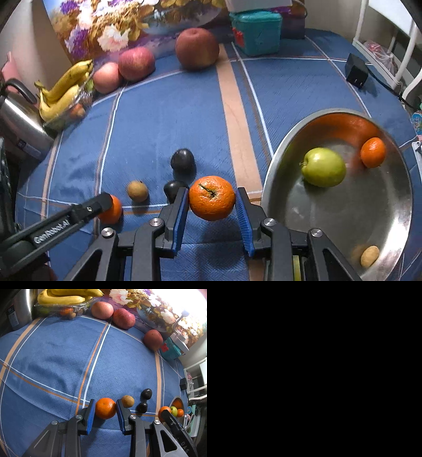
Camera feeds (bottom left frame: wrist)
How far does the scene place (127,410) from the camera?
0.086 metres

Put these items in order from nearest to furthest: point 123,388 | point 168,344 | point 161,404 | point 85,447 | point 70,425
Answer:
1. point 70,425
2. point 85,447
3. point 123,388
4. point 161,404
5. point 168,344

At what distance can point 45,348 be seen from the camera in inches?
5.55

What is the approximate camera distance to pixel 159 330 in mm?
263

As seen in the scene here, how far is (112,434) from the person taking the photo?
0.411 ft

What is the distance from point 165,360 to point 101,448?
406 mm

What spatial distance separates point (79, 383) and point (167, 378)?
31.4cm

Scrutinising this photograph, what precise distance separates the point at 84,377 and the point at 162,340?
11.38 inches

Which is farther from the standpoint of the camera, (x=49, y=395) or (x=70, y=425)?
(x=49, y=395)

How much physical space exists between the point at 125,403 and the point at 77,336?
0.601 feet

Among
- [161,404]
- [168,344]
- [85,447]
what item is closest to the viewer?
[85,447]

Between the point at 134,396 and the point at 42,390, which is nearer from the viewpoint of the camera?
the point at 42,390

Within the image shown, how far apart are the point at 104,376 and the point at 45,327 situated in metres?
0.211

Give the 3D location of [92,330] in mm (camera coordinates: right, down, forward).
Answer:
(-30, -115, 199)

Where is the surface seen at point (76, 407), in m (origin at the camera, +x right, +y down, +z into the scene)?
(-0.048, 0.058, 0.126)

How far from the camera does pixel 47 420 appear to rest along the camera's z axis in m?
0.099

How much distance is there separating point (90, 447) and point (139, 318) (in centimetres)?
42.3

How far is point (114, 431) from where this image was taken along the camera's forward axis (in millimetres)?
130

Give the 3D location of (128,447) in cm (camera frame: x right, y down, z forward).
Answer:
(5.7, 16.8, 12.1)

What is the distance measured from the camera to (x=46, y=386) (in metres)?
0.119

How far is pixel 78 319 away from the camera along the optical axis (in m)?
0.200

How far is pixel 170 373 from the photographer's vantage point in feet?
0.905

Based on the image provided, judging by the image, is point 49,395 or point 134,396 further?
point 134,396
